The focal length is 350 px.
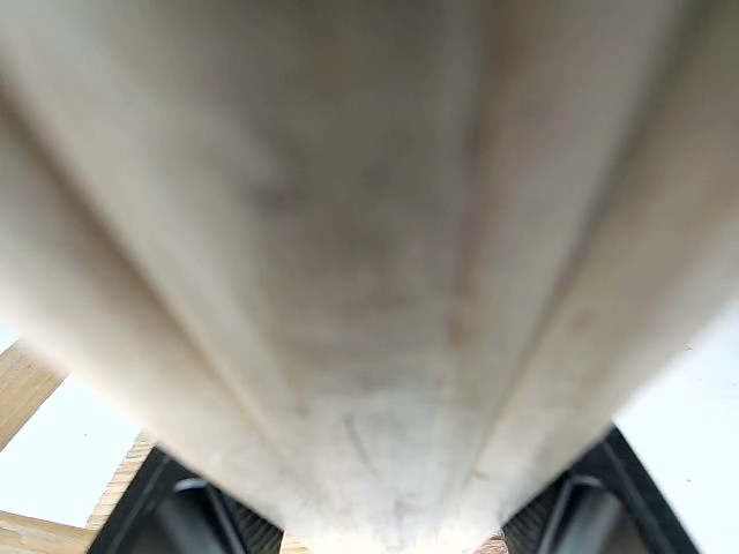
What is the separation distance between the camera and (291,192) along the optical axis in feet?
0.124

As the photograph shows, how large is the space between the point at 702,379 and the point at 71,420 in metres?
0.464

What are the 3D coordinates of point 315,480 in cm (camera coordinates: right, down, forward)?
(-1.2, 3.3, 6.4)

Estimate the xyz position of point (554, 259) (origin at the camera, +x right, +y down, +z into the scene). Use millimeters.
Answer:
(20, -5, 40)

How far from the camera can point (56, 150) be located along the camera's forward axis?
4.3 centimetres

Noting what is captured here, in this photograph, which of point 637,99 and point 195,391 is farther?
point 195,391

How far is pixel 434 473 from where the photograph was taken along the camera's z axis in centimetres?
6.2

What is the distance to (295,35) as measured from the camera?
0.111 ft

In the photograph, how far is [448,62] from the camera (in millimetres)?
33

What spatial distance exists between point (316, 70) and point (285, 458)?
0.189 ft

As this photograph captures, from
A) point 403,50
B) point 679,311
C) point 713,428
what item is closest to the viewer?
point 403,50

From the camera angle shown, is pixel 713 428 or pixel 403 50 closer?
pixel 403 50

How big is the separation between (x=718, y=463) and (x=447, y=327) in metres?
0.238

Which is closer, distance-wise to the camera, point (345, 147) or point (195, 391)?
point (345, 147)

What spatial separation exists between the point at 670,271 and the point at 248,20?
5.9 centimetres

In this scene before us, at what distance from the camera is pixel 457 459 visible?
0.061 meters

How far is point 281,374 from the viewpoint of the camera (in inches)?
1.99

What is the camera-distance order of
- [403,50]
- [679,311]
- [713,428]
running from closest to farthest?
[403,50]
[679,311]
[713,428]

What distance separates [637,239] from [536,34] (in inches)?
1.02

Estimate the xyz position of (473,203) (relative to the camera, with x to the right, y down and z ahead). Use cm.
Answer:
(1.0, -1.0, 3.7)

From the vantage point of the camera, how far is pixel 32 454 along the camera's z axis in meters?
0.263

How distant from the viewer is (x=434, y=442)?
0.058 meters

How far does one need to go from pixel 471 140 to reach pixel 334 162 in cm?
1.4
